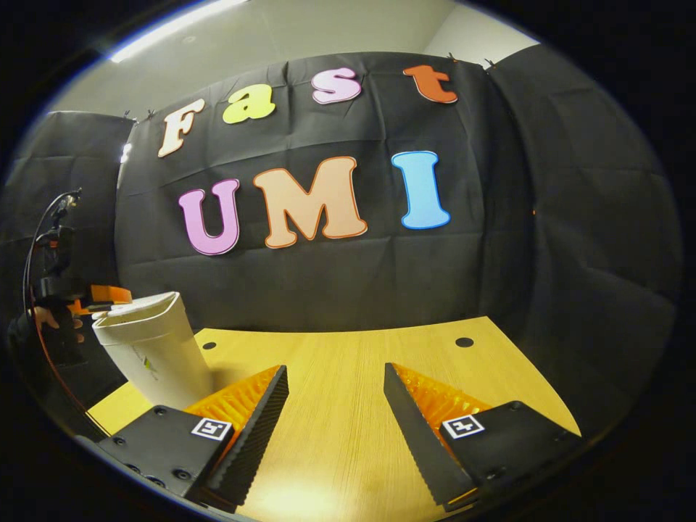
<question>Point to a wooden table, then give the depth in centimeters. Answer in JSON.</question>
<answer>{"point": [352, 362], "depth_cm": 63.7}</answer>
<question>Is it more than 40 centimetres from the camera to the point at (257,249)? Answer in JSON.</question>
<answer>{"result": true}</answer>
